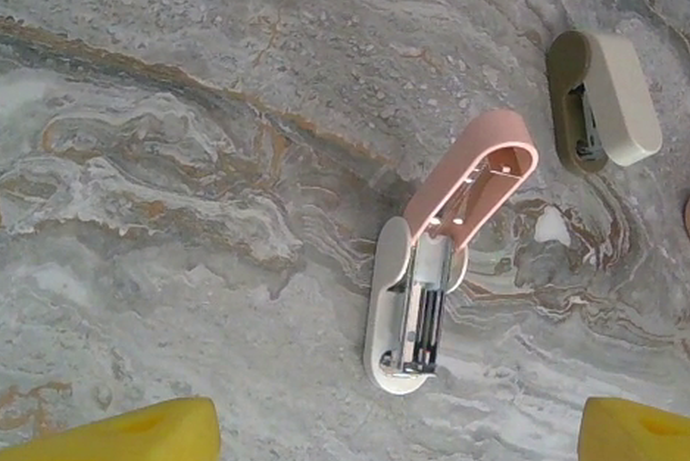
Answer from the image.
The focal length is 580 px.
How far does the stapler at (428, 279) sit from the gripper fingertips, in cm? About 12.6 cm.
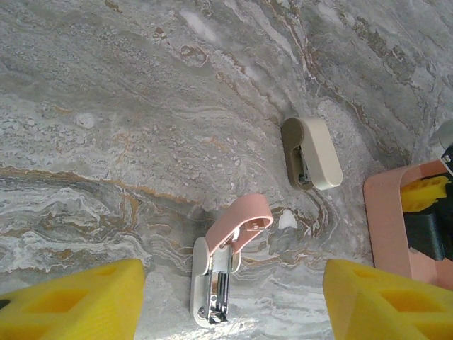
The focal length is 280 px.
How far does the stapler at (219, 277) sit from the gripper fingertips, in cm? About 11.2 cm.
